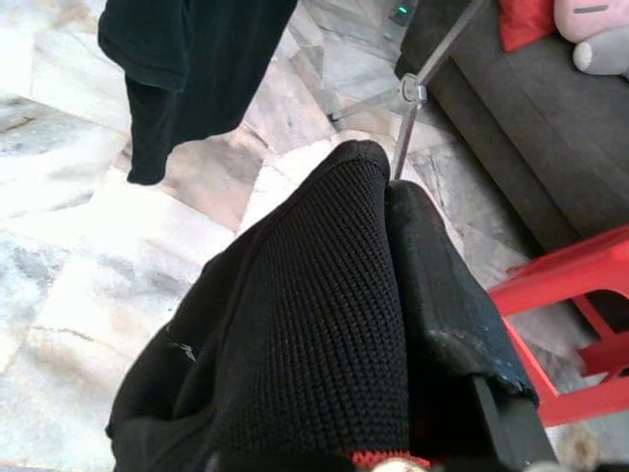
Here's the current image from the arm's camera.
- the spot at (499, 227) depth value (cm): 126.2
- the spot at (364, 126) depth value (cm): 126.6
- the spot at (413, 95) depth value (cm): 87.8
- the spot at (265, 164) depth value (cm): 104.3
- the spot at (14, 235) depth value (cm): 75.3
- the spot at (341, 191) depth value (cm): 7.2
